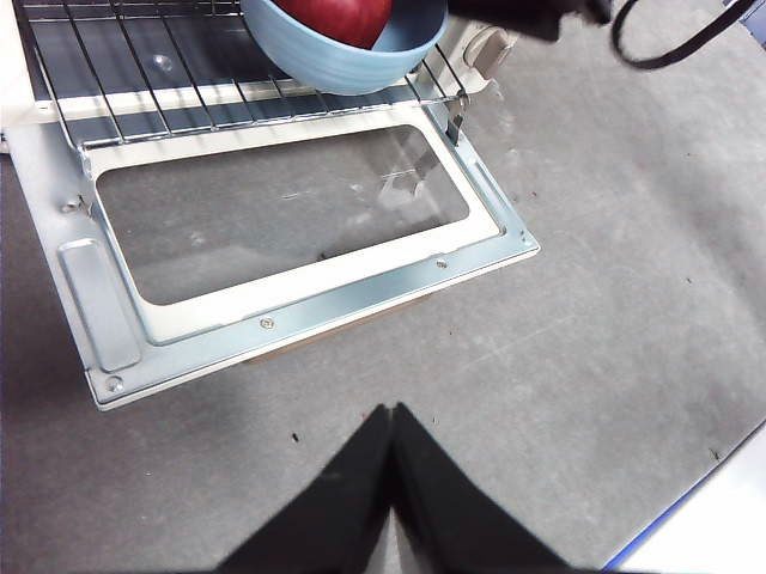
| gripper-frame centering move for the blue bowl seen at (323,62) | left 4 cm, up 8 cm |
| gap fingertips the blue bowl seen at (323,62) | 21 cm |
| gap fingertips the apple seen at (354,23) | 25 cm |
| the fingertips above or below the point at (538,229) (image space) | below |
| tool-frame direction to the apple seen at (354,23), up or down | up |
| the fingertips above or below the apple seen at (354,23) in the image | below |
